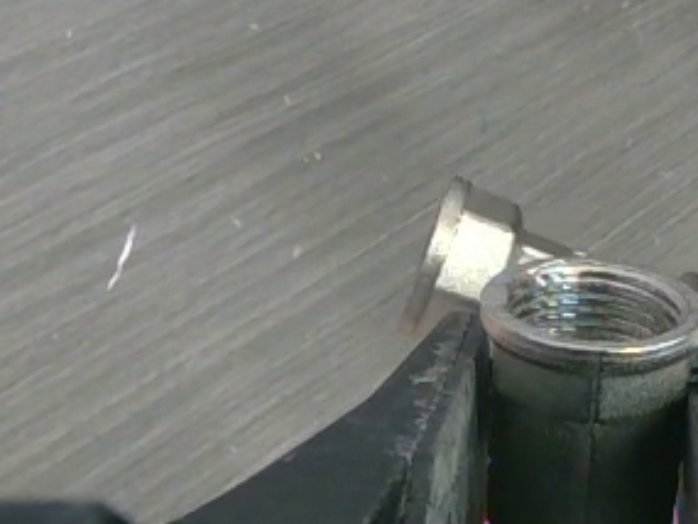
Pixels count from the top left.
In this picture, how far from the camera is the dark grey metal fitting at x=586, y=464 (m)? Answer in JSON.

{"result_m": 0.117}

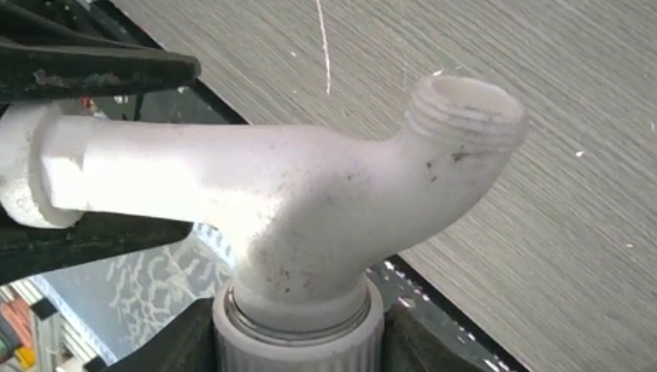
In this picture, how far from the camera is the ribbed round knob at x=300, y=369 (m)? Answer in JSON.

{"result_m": 0.115}

